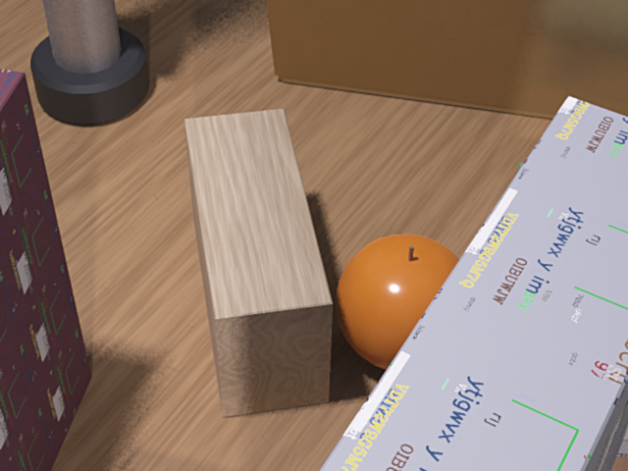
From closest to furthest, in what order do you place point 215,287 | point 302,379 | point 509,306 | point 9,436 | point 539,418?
1. point 539,418
2. point 509,306
3. point 9,436
4. point 215,287
5. point 302,379

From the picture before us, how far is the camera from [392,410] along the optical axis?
264 millimetres

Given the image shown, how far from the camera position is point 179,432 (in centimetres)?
60.9

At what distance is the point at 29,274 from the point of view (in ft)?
1.693

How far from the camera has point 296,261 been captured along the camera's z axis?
1.900ft

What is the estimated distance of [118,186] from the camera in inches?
29.13

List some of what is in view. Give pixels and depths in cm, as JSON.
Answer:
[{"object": "block", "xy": [258, 263], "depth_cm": 57.8}]

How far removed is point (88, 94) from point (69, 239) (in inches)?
4.40

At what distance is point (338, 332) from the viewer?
0.658m

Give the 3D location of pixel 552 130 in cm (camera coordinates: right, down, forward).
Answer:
(7.2, -3.2, 33.5)

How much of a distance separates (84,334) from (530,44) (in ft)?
1.108

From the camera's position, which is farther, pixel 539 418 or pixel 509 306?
pixel 509 306

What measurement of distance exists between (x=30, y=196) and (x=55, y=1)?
26.4cm

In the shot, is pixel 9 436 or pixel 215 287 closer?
pixel 9 436

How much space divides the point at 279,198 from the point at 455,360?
0.344 meters

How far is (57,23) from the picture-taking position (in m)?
0.739

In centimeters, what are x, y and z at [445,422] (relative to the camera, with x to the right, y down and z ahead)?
(3.1, 4.4, 26.2)

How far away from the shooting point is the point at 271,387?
1.977 feet
